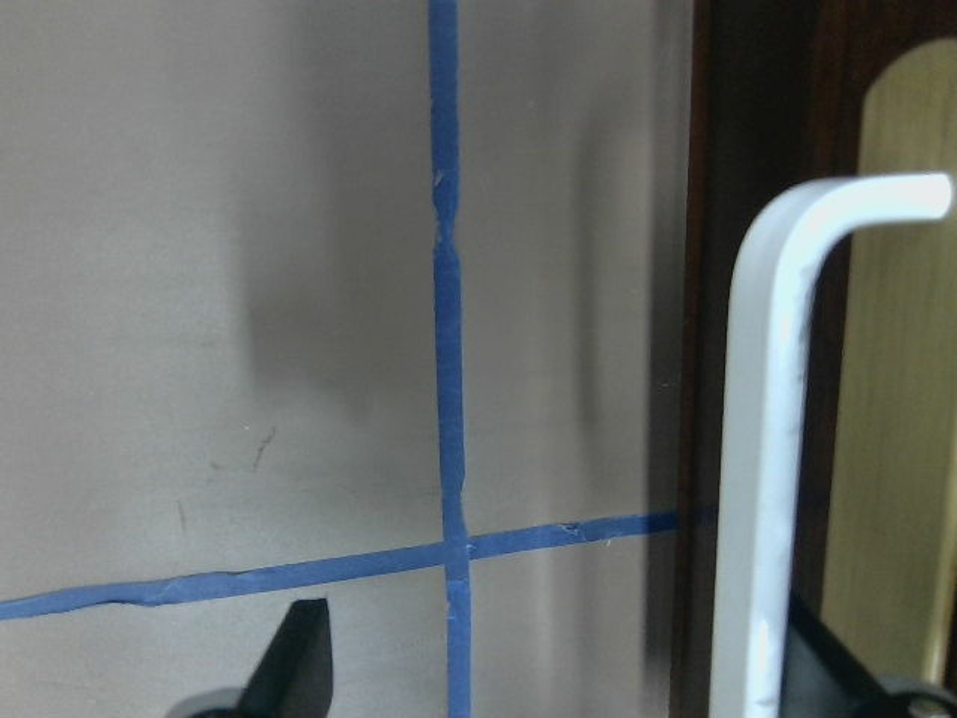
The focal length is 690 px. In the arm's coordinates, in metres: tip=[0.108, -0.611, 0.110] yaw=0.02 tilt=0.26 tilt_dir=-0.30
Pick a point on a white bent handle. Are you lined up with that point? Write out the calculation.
White bent handle: at (793, 235)
Where the gripper would land: (442, 453)
Offset right in the image ~ 0.048 m
Offset up in the image ~ 0.085 m
Image right, in the arm's axes = (cos(yaw), sin(yaw)) = (cos(0.02), sin(0.02)) = (1.000, 0.020)
Image up, in the arm's axes = (-sin(yaw), cos(yaw)) = (-0.020, 1.000)
Move = offset right * image right + offset up * image up = 0.048 * (1.000, 0.020) + 0.085 * (-0.020, 1.000) = (0.046, 0.086) m
Goal = tip + move = (0.108, -0.611) + (0.046, 0.086) = (0.154, -0.525) m
Distance to move = sqrt(0.046**2 + 0.086**2) = 0.098 m
Lined up (within 0.02 m)? 0.098 >= 0.02, so no
